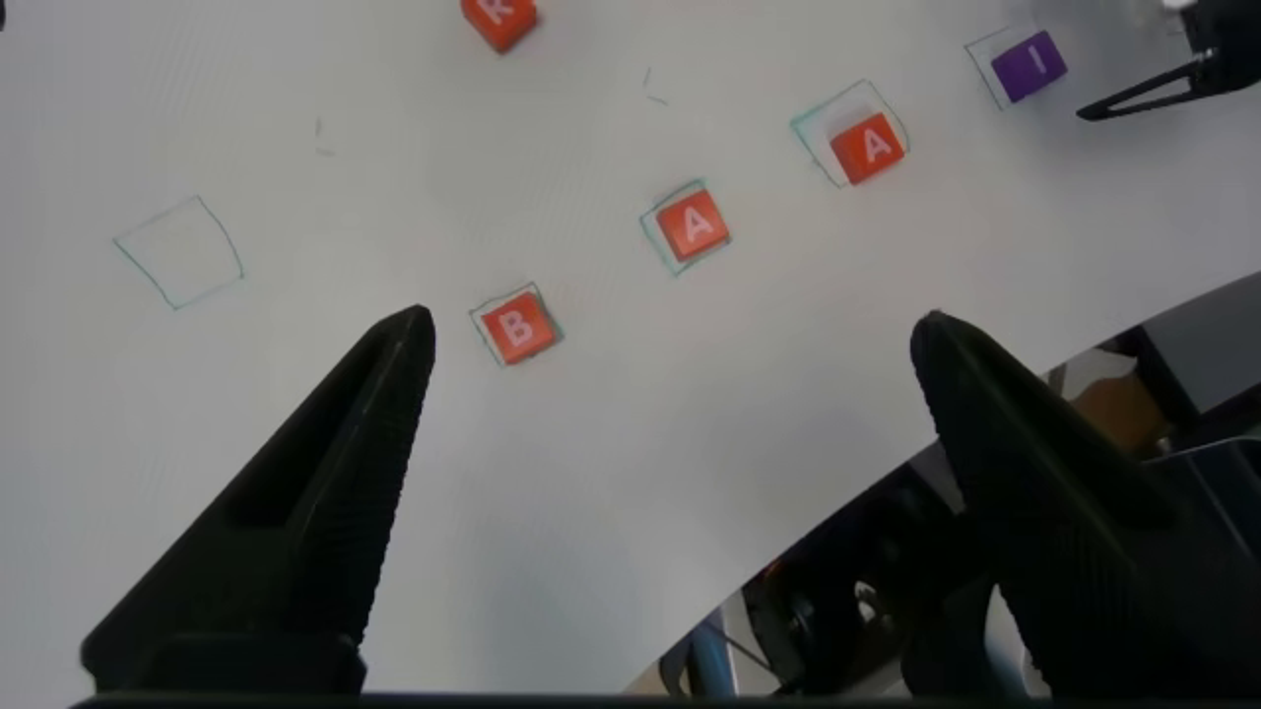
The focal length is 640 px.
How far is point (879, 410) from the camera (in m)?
0.377
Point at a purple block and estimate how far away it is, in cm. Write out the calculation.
Pixel: (1031, 67)
Edges: (1017, 45), (1042, 87)
Apparent size = √((1042 − 1017)² + (87 − 45)²) = 49 px
Physical size ≈ 2.9 cm
Distance = focal length × physical size / apparent size = 640 × 2.9 / 49 = 37.9 cm
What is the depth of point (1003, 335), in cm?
38.6
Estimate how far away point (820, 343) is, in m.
0.374
